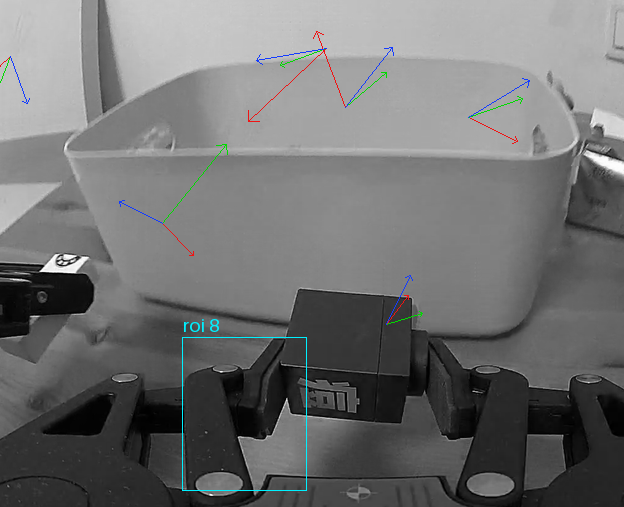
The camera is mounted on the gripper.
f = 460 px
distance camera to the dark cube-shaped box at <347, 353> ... 12.2 cm
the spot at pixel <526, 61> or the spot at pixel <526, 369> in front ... the spot at pixel <526, 369>
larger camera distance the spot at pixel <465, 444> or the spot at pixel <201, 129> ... the spot at pixel <201, 129>
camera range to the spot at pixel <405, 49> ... 58.9 cm
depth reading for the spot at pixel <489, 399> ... 8.1 cm
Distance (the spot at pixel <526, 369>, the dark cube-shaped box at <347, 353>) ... 15.6 cm
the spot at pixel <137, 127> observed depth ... 33.2 cm
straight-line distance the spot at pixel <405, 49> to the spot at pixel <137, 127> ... 41.4 cm
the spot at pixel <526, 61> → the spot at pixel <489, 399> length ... 60.9 cm
